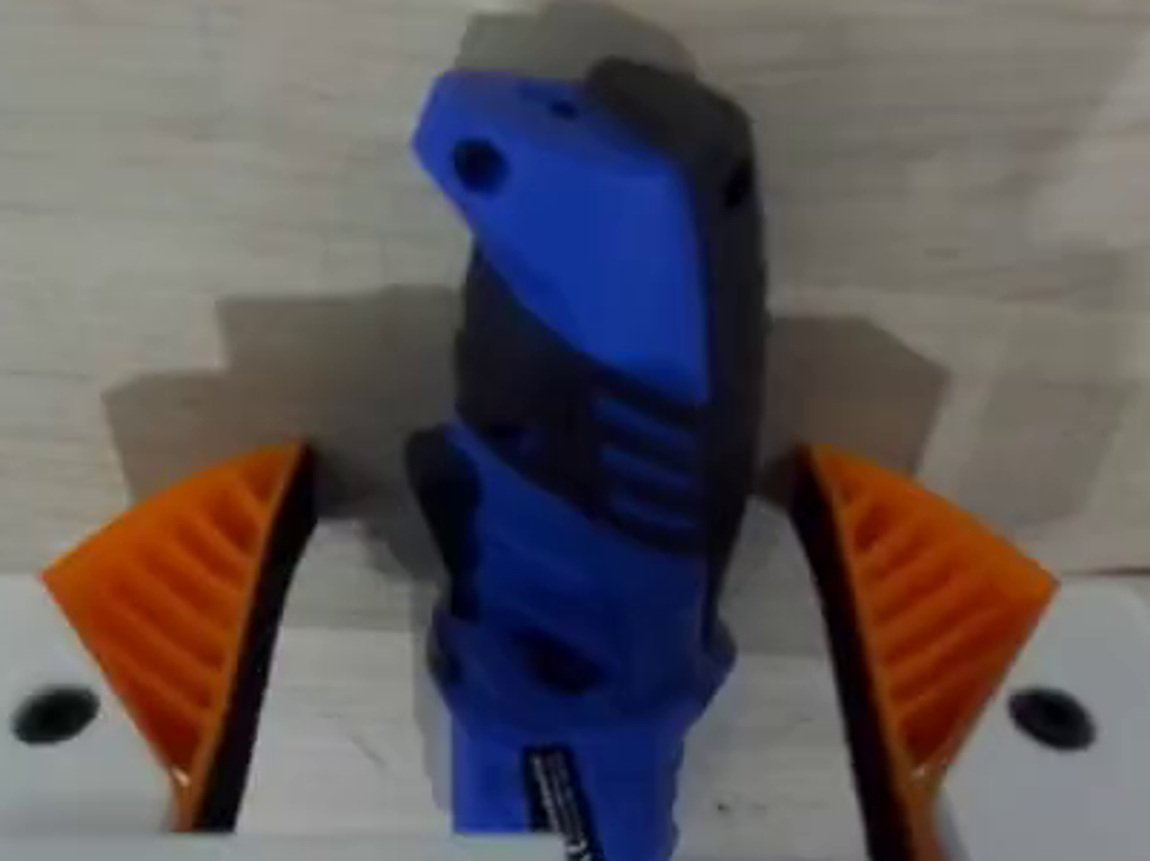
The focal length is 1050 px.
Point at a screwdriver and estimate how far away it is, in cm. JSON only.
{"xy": [585, 516], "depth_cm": 16.4}
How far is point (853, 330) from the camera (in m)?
0.19
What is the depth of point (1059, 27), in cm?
16.1
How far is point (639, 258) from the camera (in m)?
0.14
